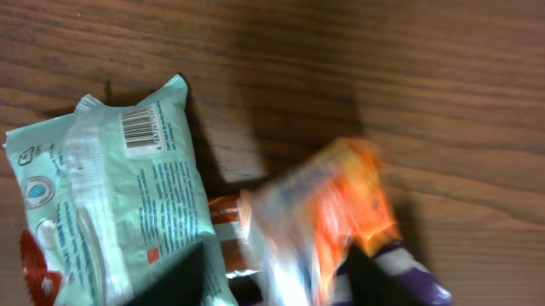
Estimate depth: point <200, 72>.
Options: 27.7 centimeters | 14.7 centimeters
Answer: 14.7 centimeters
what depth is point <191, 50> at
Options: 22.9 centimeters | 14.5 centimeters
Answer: 14.5 centimeters
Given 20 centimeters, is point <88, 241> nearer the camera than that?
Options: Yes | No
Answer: Yes
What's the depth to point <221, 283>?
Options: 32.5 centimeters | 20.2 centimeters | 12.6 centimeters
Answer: 12.6 centimeters
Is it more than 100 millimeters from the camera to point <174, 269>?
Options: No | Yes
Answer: No
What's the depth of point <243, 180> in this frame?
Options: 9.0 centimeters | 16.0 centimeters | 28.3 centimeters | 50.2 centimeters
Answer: 16.0 centimeters
